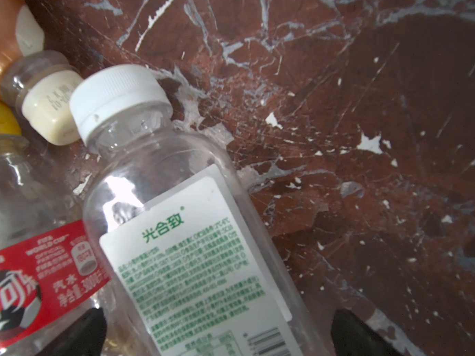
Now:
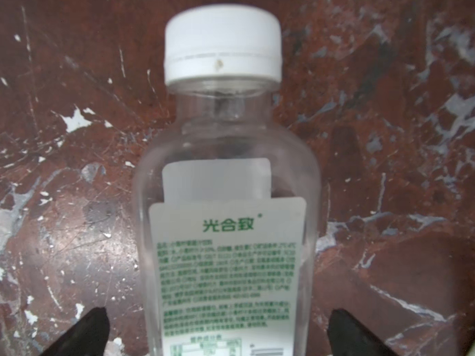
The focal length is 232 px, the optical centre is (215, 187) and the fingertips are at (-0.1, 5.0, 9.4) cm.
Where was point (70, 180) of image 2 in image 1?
[327, 184]
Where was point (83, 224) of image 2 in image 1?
[309, 224]
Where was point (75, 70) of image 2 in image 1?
[401, 108]
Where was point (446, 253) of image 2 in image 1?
out of view
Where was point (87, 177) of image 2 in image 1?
[343, 191]
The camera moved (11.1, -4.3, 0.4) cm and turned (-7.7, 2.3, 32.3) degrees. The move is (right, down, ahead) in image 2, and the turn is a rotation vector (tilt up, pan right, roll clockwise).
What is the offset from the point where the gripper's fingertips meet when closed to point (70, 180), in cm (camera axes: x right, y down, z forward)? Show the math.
In image 1: (327, 184)
Lens distortion: small
Corrected for the turn = (327, 184) rotated by (7.7, -2.3, -32.3) degrees = (292, 97)
Parallax in x = 292 − 70 = 222 px
Pixels from centre = 292 − 215 = 77 px
Depth = (focal length × move right − pixels from centre × move ahead) ÷ parallax = (232 × 11.1 − 77 × 0.4) ÷ 222 = (2575.2 − 30.8) ÷ 222 = 2544.4 ÷ 222 = 11.5 cm
Right of the camera = (x − centre x) × depth ÷ focal length = (70 − 215) × 11.5 ÷ 232 = -7.2 cm
Down from the camera = (y − centre y) × depth ÷ focal length = (180 − 187) × 11.5 ÷ 232 = -0.3 cm
Offset = (right, down, depth) − fingertips = (-7.2, -0.3, 11.5) − (-0.1, 5.0, 9.4) = (-7.1, -5.3, 2.1) cm
Would the fingertips close on that exact spot? no
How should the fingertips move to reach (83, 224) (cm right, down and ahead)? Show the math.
In image 1: (309, 224)
Lens distortion: small
Corrected for the turn = (309, 224) rotated by (7.7, -2.3, -32.3) degrees = (296, 141)
Parallax in x = 296 − 83 = 213 px
Pixels from centre = 296 − 215 = 81 px
Depth = (focal length × move right − pixels from centre × move ahead) ÷ parallax = (232 × 11.1 − 81 × 0.4) ÷ 213 = (2575.2 − 32.4) ÷ 213 = 2542.8 ÷ 213 = 11.9 cm
Right of the camera = (x − centre x) × depth ÷ focal length = (83 − 215) × 11.9 ÷ 232 = -6.8 cm
Down from the camera = (y − centre y) × depth ÷ focal length = (224 − 187) × 11.9 ÷ 232 = 1.9 cm
Offset = (right, down, depth) − fingertips = (-6.8, 1.9, 11.9) − (-0.1, 5.0, 9.4) = (-6.7, -3.1, 2.5) cm
Would the fingertips close on that exact spot? no
